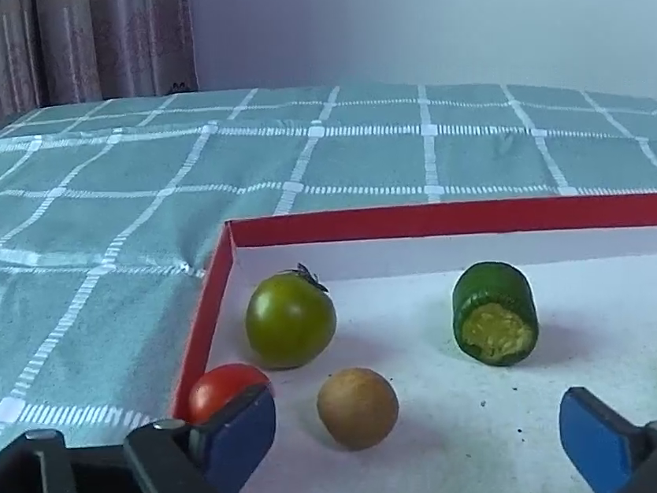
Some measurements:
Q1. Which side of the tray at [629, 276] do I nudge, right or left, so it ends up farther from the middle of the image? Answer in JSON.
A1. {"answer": "left"}

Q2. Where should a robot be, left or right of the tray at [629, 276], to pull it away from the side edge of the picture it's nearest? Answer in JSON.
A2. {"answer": "left"}

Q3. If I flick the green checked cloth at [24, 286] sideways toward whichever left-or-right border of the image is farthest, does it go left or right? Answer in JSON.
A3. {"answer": "right"}

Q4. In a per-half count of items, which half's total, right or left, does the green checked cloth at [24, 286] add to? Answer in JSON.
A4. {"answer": "left"}

